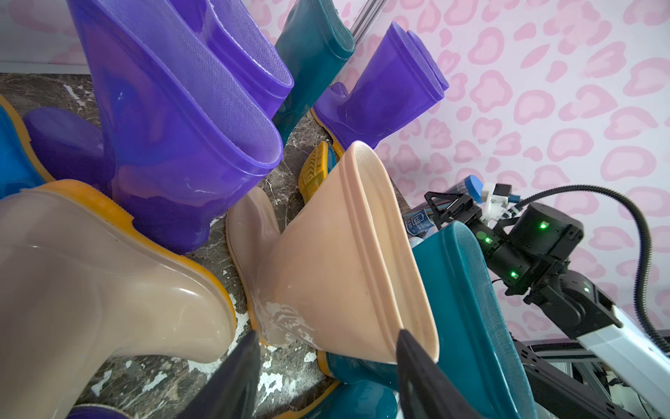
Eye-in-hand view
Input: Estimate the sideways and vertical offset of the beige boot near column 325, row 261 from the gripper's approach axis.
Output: Left 1 mm, down 42 mm.
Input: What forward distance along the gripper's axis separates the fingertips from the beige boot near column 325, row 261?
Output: 100 mm.
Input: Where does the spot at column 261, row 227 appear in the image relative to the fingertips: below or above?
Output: Above.
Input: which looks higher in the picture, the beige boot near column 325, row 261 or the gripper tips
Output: The beige boot near column 325, row 261.
